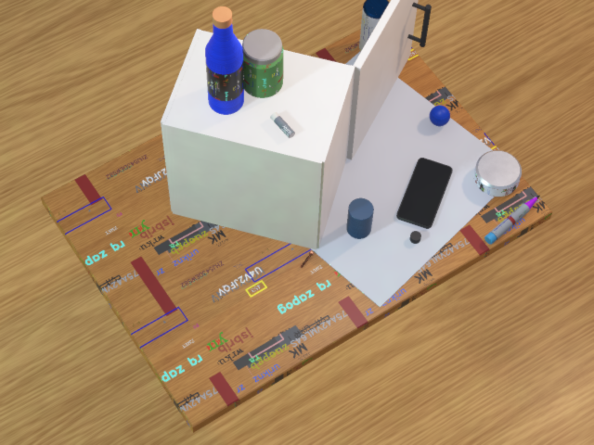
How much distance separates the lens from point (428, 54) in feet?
12.328

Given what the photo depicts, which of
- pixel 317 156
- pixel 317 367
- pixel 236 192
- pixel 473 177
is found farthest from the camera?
pixel 317 367

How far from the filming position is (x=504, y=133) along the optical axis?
3.639 m

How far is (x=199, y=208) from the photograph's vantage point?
2.563m

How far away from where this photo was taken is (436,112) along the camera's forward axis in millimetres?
2683

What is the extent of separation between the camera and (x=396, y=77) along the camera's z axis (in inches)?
108.36

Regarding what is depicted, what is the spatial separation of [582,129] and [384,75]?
116.5cm

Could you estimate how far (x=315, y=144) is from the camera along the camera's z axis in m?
2.336

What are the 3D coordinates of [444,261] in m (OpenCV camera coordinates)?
(0.265, 0.071, 2.572)

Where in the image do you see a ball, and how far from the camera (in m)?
(439, 116), 2.681 m

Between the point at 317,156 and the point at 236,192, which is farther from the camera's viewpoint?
the point at 236,192

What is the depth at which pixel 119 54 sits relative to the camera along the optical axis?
3.740 metres

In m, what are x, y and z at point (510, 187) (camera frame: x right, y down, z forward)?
(0.390, -0.064, 2.613)

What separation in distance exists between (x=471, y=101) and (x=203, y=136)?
147.7 cm

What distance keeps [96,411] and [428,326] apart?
2.612ft

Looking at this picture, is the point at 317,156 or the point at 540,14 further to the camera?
the point at 540,14

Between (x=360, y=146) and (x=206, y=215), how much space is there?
331 mm

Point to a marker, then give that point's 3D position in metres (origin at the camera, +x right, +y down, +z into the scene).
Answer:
(510, 221), at (0.387, -0.003, 2.594)

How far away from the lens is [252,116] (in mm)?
2361
